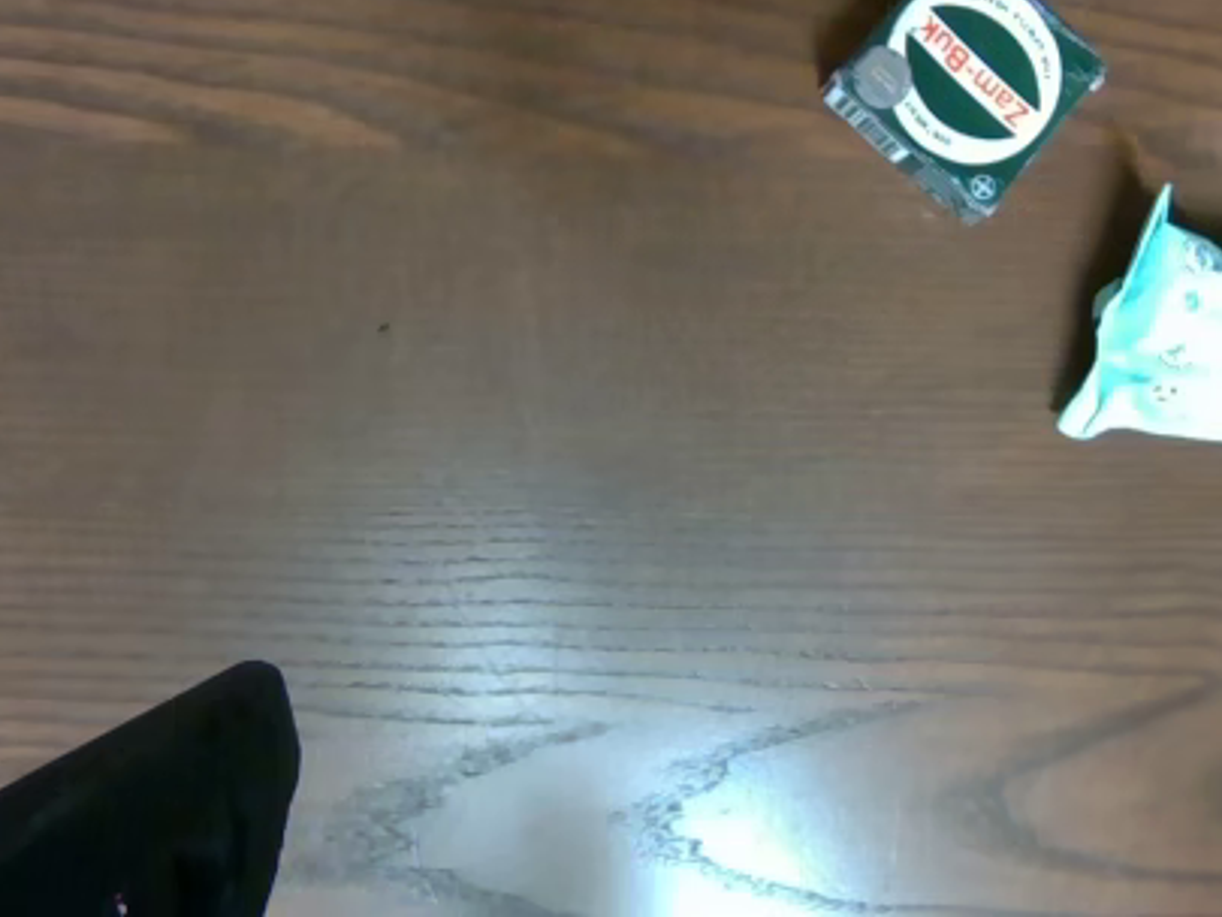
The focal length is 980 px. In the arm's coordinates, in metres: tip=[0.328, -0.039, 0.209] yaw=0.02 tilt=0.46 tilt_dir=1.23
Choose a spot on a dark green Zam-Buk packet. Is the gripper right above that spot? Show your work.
Dark green Zam-Buk packet: at (970, 73)
Spot straight below the gripper: (632, 463)
Gap right in the picture ≈ 0.099 m
Gap up in the picture ≈ 0.121 m
Picture right, in the arm's axes = (cos(yaw), sin(yaw)) = (cos(0.02), sin(0.02)) = (1.000, 0.020)
Picture up, in the arm's axes = (-sin(yaw), cos(yaw)) = (-0.020, 1.000)
Move = gap right × picture right + gap up × picture up = 0.099 × (1.000, 0.020) + 0.121 × (-0.020, 1.000) = (0.097, 0.123) m
New position = tip + move = (0.328, -0.039) + (0.097, 0.123) = (0.425, 0.084) m
Length of the move = √(0.097² + 0.123²) = 0.157 m
Lined up (within 0.02 m)? 0.157 ≥ 0.02, so no
